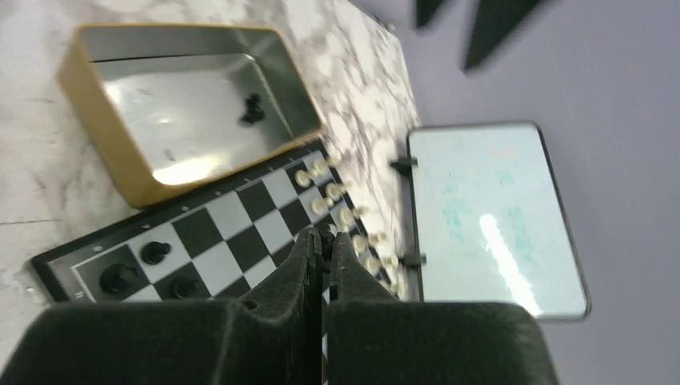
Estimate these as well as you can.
Input: Not the length, the width: how wide is the tan box, in millimeters?
Output: 126
Input: For this photo, is the whiteboard or the tan box closer to the camera?
Output: tan box
